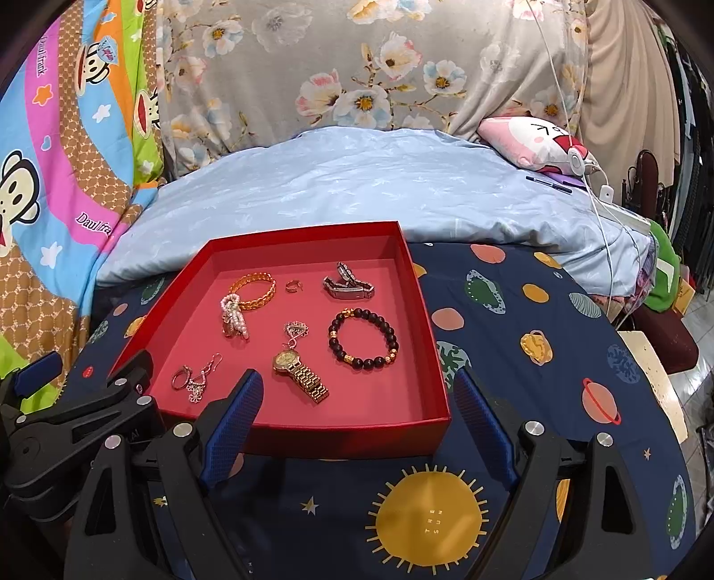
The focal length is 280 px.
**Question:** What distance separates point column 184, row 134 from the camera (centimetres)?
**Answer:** 80.8 cm.

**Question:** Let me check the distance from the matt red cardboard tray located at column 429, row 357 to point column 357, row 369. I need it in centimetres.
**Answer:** 6.2 cm.

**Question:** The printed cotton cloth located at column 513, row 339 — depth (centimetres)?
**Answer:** 21.7 cm.

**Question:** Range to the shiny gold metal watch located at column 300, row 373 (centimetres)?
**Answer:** 19.4 cm.

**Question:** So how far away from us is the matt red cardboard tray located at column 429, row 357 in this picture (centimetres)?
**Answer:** 16.7 cm.

